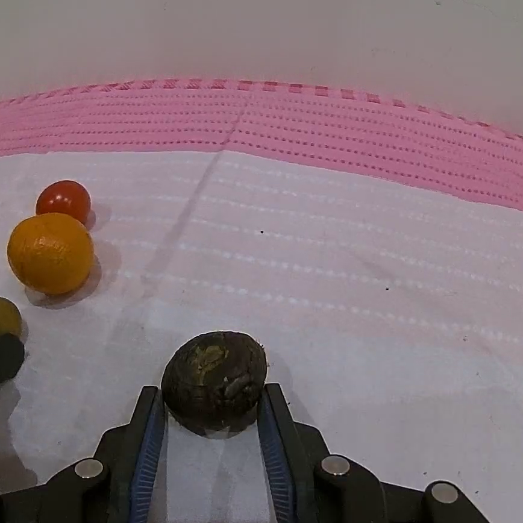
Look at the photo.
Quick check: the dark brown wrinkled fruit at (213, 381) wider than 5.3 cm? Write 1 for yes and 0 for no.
0
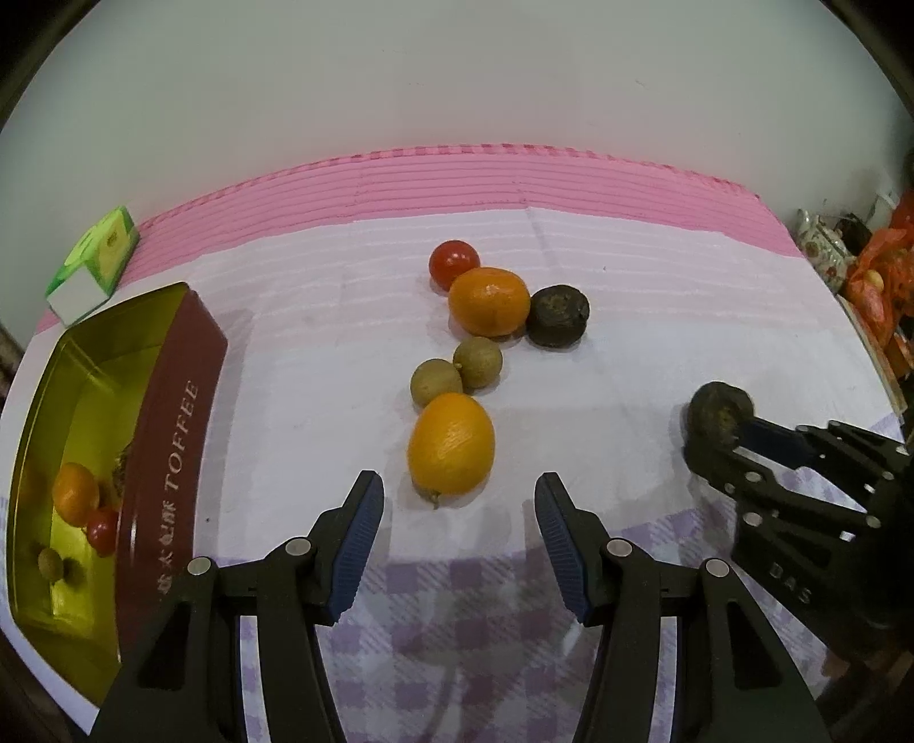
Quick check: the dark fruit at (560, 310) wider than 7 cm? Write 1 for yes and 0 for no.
0
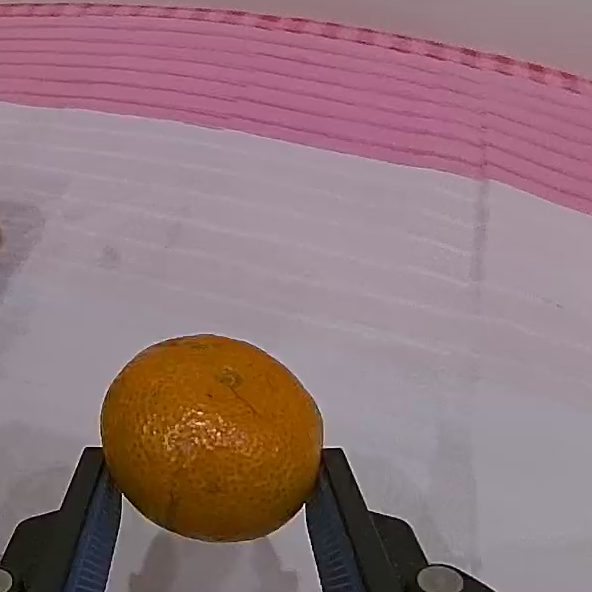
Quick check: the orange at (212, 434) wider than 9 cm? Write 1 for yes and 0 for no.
0
